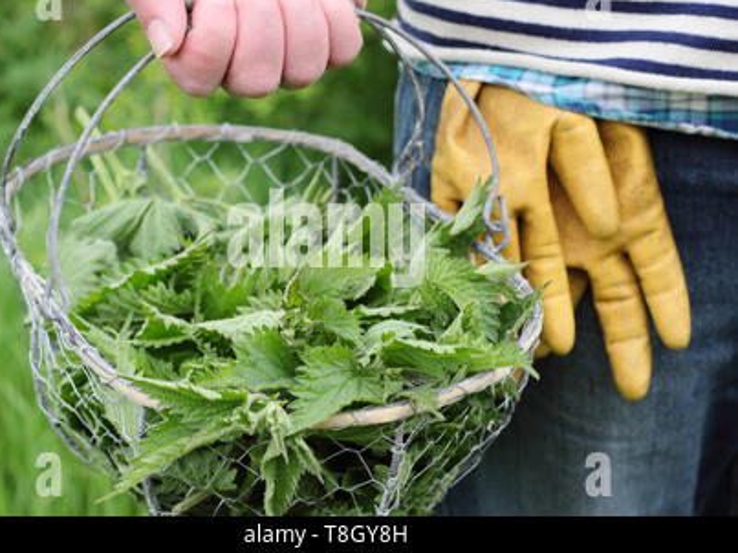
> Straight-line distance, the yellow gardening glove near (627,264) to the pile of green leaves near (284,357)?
209 mm
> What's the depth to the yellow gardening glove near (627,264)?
806 mm
